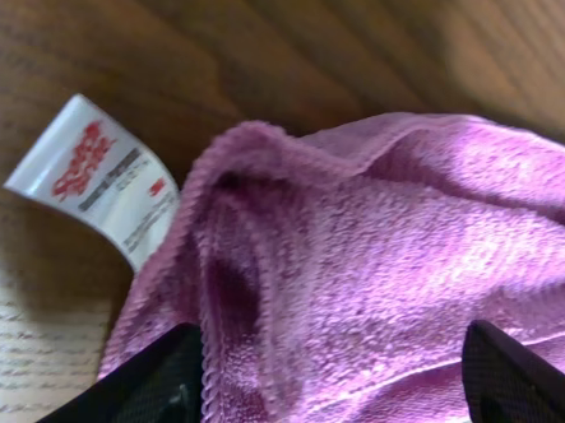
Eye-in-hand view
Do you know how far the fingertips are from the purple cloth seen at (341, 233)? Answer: It measures 3cm.
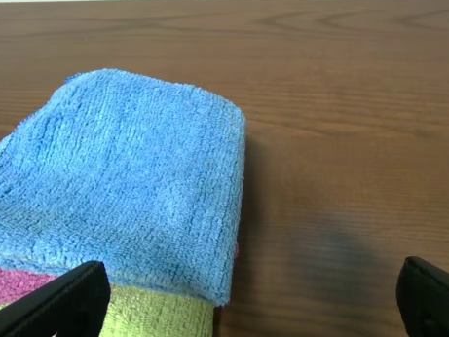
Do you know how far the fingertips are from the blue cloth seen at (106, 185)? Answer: It measures 10cm.
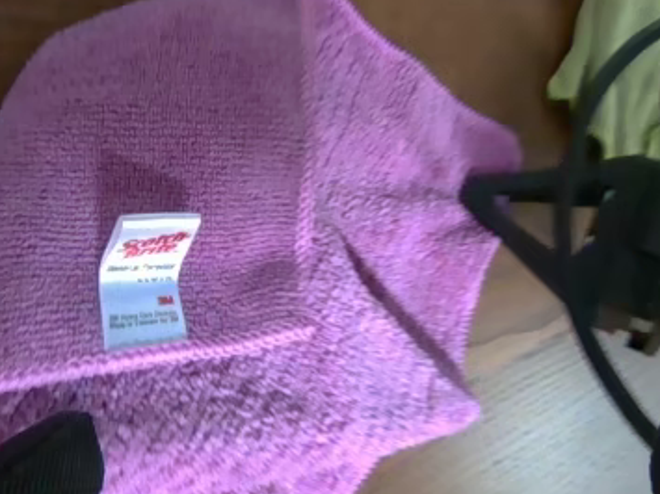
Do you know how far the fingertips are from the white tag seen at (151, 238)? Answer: It measures 8cm.
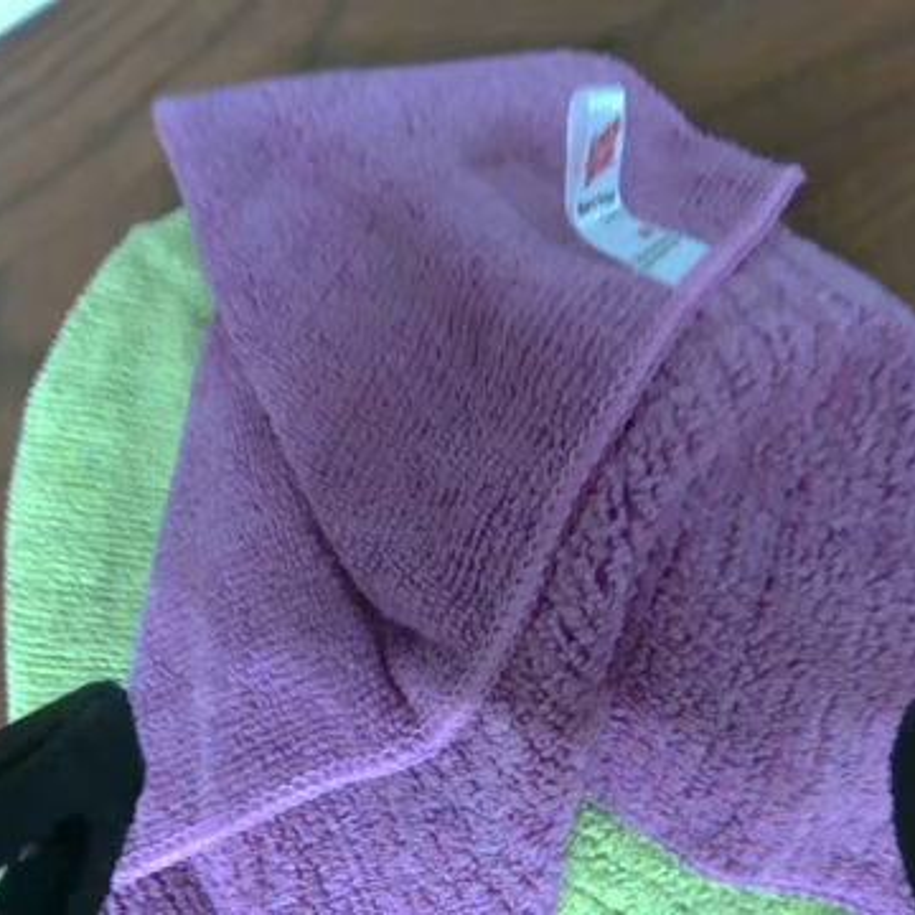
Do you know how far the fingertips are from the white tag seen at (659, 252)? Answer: It measures 8cm.
